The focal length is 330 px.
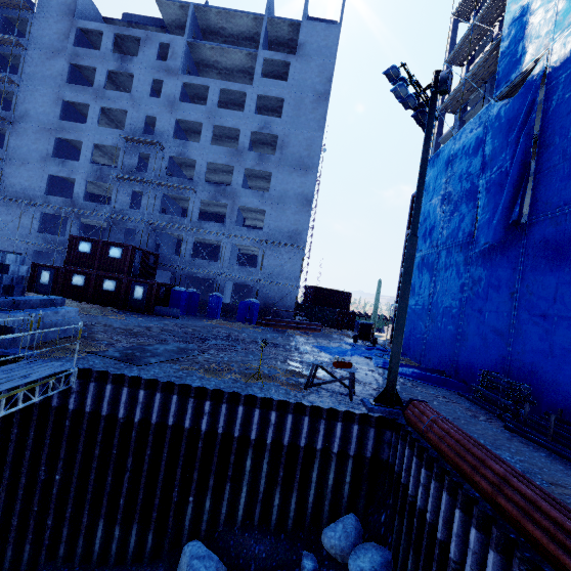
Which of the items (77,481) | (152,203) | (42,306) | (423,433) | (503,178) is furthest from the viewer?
(152,203)

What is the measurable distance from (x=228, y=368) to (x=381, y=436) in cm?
593

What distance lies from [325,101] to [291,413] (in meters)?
34.1

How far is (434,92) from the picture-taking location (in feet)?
36.1

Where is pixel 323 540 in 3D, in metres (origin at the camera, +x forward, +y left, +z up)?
(8.92, -1.04, -6.93)

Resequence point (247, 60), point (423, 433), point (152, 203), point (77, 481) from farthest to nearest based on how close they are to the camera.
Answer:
point (247, 60)
point (152, 203)
point (77, 481)
point (423, 433)

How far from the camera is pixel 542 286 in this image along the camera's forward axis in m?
12.9

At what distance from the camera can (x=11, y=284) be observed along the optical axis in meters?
12.3

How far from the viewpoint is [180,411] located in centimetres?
993

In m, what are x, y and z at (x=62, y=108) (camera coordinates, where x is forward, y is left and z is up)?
(34.87, 23.88, 18.92)

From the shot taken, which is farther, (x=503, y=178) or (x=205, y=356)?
(x=503, y=178)

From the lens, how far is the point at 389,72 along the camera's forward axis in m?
10.9

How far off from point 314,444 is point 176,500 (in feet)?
14.5

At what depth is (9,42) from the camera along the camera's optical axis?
1315 inches

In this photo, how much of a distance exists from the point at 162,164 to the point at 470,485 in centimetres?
3615

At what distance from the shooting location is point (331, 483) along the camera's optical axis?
9.79 metres

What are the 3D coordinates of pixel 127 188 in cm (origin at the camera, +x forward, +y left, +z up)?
(3389, 1645, 1005)

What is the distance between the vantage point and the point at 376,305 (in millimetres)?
32695

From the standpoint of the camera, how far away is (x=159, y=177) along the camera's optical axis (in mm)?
33718

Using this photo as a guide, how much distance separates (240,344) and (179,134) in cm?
2891

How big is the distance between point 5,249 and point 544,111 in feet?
146

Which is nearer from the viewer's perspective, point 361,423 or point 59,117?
point 361,423

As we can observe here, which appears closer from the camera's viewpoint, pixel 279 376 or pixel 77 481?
pixel 77 481
